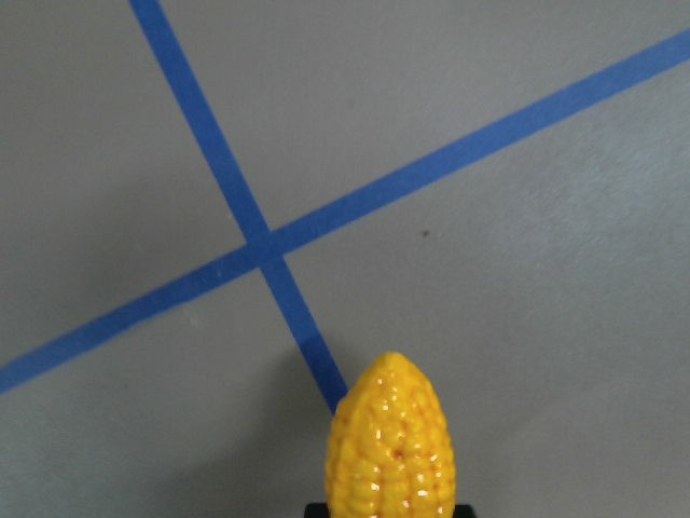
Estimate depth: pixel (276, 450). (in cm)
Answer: About 19.5 cm
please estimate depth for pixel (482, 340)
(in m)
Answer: About 0.189 m
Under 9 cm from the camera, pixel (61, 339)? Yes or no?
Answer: No
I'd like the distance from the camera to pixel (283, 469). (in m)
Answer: About 0.195 m
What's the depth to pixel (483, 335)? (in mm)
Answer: About 189 mm
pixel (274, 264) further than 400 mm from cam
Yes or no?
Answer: No
